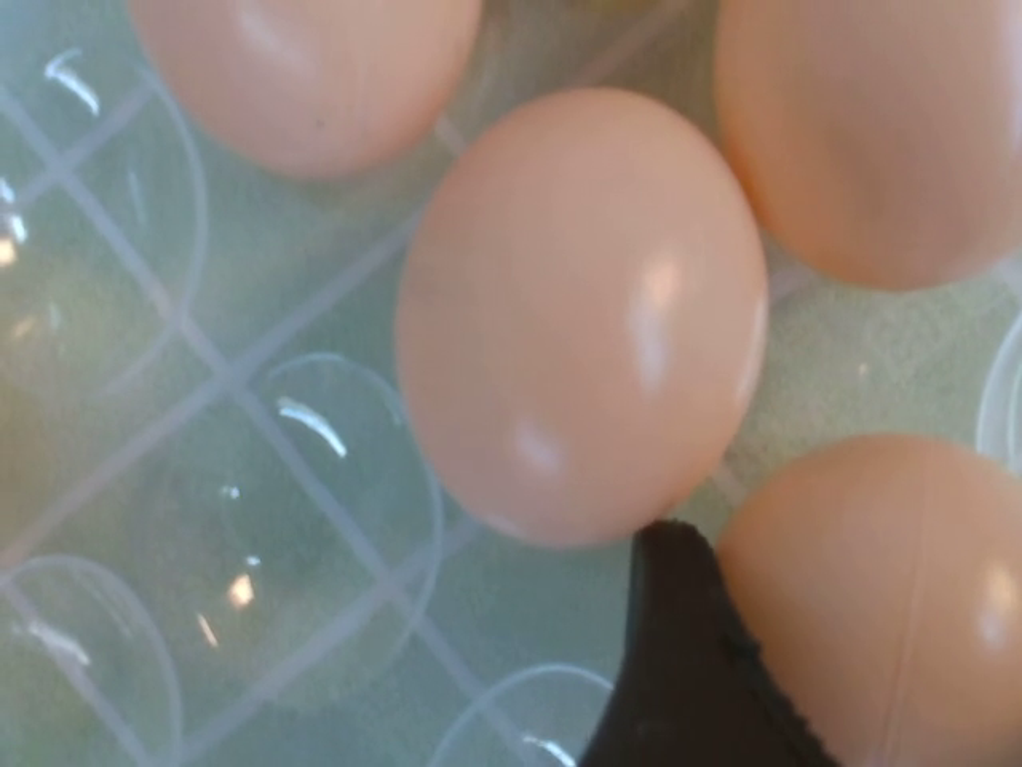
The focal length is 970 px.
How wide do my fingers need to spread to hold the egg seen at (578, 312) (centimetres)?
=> about 4.3 cm
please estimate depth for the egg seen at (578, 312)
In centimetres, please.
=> about 10.5 cm
